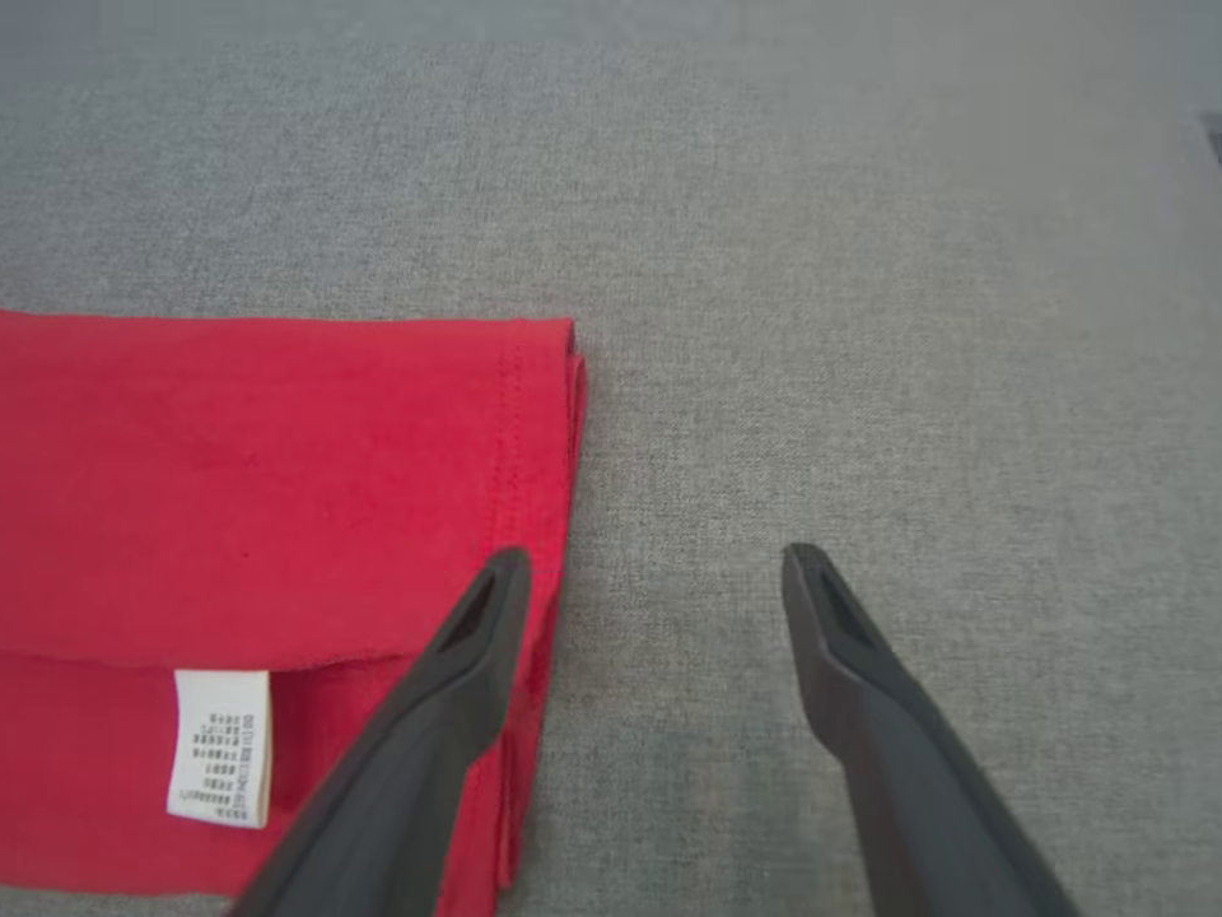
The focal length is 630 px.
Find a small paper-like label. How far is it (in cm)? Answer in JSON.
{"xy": [220, 759], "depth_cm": 12.1}
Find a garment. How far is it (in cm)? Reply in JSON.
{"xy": [153, 494], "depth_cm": 14.9}
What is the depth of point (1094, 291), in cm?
17.7
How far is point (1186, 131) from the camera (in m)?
0.197
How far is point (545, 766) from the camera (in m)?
0.142
